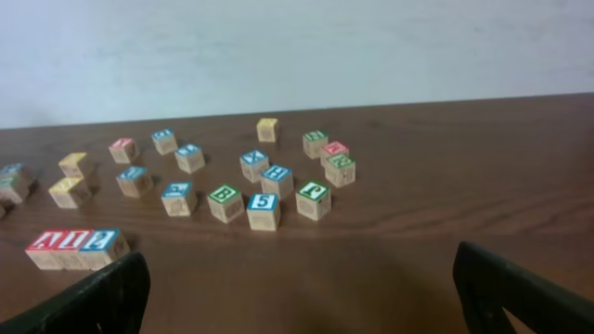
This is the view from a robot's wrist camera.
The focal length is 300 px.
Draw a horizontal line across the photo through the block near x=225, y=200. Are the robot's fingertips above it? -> No.
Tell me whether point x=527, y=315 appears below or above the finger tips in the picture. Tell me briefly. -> Point x=527, y=315 appears below the finger tips in the picture.
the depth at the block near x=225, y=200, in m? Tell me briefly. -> The depth of the block near x=225, y=200 is 0.342 metres.
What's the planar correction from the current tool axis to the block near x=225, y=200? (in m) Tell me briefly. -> Shift 0.079 metres left and 0.107 metres down.
